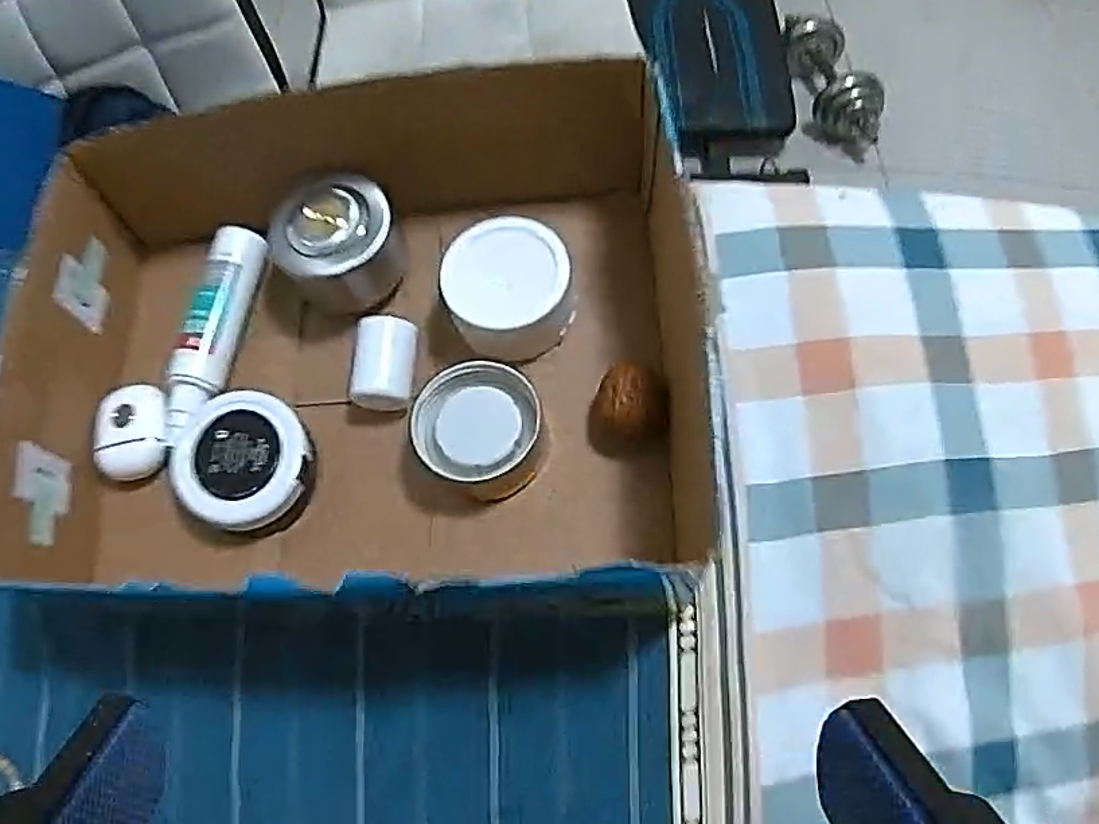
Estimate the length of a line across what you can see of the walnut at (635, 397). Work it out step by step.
Real span ≈ 3.9 cm
Edge pixels: (620, 443), (645, 367)
Apparent span = sqrt((645 - 620)^2 + (443 - 367)^2) = 80 px
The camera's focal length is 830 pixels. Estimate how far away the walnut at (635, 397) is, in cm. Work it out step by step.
Distance from the camera = focal length * real span / apparent span = 830 * 3.9 / 80 = 40.5 cm
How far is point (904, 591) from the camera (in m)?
0.367
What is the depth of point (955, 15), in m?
1.357
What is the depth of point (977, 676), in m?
0.348
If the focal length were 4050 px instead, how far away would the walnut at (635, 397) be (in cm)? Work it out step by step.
Distance from the camera = focal length * real span / apparent span = 4050 * 3.9 / 80 = 197.4 cm
